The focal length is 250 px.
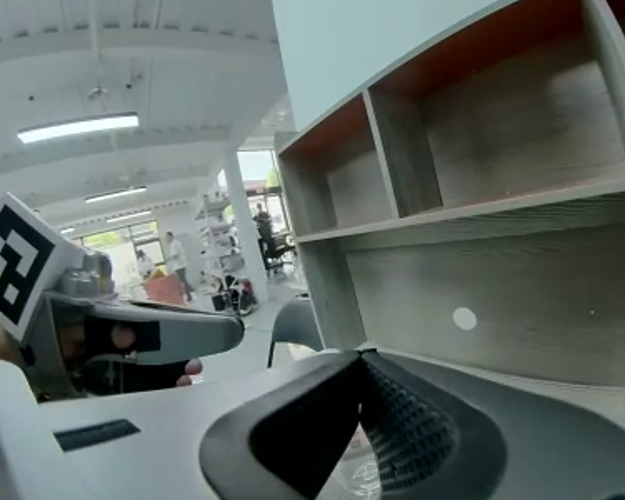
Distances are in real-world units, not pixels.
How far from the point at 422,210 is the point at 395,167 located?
8.4cm

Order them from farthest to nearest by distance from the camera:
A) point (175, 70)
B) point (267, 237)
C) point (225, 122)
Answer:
point (267, 237)
point (225, 122)
point (175, 70)

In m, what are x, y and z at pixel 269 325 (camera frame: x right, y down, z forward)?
(-0.550, 0.942, 3.150)

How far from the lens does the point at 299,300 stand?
1.06m

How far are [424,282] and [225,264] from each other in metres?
4.03

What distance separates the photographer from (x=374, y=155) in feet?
1.66

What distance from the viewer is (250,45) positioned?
1967 mm

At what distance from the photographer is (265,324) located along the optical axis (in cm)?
321.1

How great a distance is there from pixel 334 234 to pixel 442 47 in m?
0.35

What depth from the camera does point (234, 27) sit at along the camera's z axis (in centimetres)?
175.9

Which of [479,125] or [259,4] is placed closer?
[479,125]

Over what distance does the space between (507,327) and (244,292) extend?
3.81 metres

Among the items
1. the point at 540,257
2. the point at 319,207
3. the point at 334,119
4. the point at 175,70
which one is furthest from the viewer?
the point at 175,70

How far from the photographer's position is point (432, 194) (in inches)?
15.20

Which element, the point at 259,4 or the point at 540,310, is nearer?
the point at 540,310

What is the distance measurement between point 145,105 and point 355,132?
3.19 metres

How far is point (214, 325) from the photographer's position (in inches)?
6.30

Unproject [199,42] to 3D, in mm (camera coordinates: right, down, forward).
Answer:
(-1063, -1730, 1730)

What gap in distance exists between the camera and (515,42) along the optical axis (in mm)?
193

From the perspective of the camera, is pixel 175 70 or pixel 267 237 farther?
pixel 267 237

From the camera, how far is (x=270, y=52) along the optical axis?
2081mm

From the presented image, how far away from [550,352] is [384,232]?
1.297 ft

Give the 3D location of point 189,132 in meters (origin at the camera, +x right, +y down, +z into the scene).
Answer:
(-1.855, -1.654, 3.374)
